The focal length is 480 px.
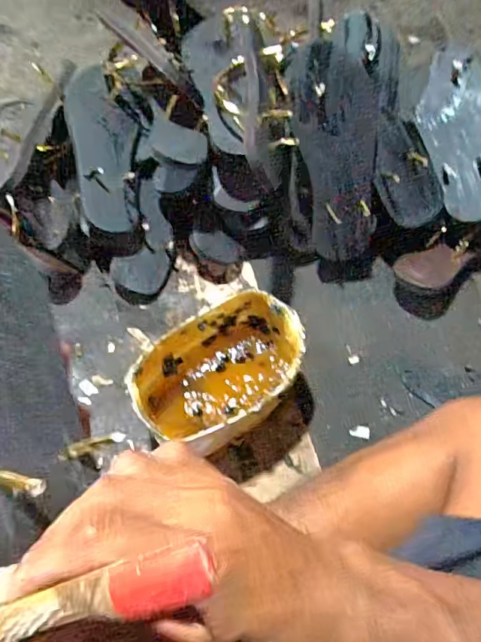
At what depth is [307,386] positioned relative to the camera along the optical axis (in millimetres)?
620

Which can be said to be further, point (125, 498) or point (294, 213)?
point (294, 213)

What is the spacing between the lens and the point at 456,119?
0.627 m

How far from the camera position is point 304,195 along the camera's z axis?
2.091 feet

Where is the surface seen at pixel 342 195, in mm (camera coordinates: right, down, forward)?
(134, -165, 625)

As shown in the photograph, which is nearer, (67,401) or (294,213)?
(67,401)

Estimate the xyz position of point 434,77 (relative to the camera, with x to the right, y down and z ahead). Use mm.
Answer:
(263, -331, 646)

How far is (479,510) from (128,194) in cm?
52.3

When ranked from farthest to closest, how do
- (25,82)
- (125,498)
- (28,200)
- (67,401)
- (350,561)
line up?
(25,82)
(28,200)
(67,401)
(350,561)
(125,498)

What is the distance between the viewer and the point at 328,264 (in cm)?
65.3

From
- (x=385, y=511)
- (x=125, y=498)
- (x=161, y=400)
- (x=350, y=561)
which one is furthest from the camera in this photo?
(x=161, y=400)

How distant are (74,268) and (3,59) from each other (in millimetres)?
480

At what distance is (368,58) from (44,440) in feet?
1.822

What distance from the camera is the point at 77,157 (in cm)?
59.6

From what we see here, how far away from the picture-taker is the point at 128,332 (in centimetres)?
65.6

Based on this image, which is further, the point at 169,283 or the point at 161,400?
the point at 169,283

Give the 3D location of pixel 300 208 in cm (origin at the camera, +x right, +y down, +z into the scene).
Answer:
(8.1, -15.2, 64.4)

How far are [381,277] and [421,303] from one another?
6.5 centimetres

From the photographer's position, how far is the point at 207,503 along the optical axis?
20.6 cm

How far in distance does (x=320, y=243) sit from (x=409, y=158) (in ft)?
0.496

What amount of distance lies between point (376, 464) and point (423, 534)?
65mm

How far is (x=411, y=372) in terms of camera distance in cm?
62.8

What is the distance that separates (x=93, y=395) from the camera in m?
0.611
